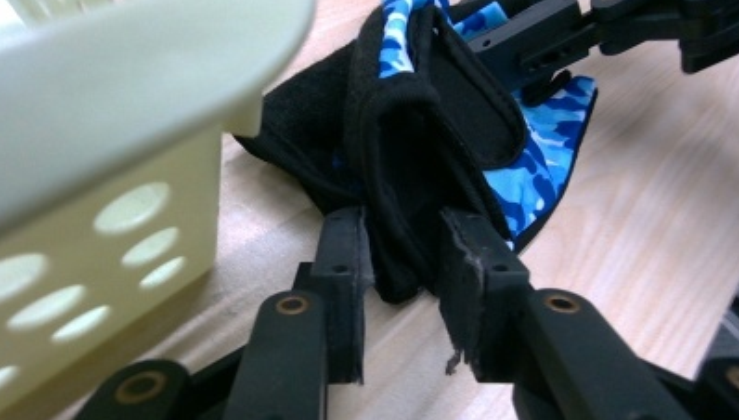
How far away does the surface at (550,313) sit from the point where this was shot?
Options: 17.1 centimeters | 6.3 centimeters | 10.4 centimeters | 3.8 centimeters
6.3 centimeters

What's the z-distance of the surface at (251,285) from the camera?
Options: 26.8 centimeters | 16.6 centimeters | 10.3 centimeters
10.3 centimeters

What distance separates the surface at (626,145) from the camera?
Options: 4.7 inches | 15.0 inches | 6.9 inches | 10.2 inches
6.9 inches

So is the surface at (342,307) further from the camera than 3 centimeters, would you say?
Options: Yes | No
Yes

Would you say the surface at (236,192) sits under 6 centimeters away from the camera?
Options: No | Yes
No

